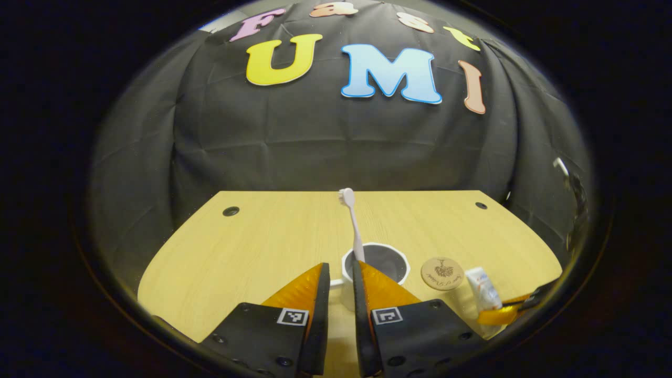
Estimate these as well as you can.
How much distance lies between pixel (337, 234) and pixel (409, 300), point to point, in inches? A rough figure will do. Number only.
12
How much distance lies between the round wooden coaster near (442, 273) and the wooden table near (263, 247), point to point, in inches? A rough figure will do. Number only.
15
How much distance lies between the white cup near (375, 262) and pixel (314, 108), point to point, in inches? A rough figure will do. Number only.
23
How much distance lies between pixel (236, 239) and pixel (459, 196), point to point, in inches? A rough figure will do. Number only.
30
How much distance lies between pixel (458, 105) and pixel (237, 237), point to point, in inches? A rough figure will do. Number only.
37
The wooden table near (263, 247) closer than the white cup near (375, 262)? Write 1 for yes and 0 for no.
0
